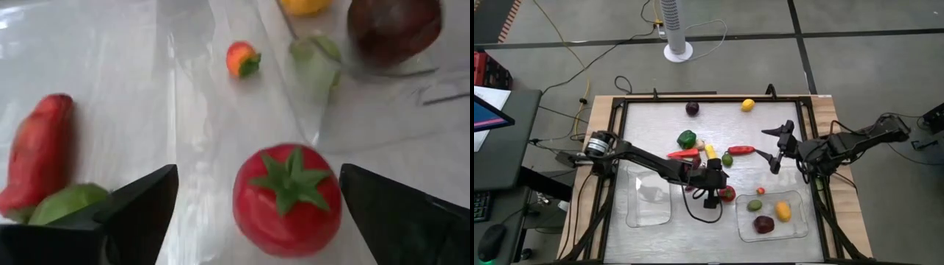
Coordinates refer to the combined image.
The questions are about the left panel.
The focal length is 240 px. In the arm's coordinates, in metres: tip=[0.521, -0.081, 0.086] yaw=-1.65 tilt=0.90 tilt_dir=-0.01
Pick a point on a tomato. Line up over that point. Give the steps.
Tomato: pixel (288, 199)
Spot straight below the gripper: (259, 185)
Gap right in the picture ≈ 0.014 m
Gap up in the picture ≈ -0.008 m
Picture right, in the arm's axes = (cos(yaw), sin(yaw)) = (cos(-1.65), sin(-1.65)) = (-0.079, -0.997)
Picture up, in the arm's axes = (-sin(yaw), cos(yaw)) = (0.997, -0.079)
Move = gap right × picture right + gap up × picture up = 0.014 × (-0.079, -0.997) + (-0.008) × (0.997, -0.079) = (-0.009, -0.013) m
New position = tip + move = (0.521, -0.081) + (-0.009, -0.013) = (0.512, -0.094) m
Length of the move = √((-0.009)² + (-0.013)²) = 0.016 m
Lined up already (within 0.02 m)? 0.016 < 0.02, so yes
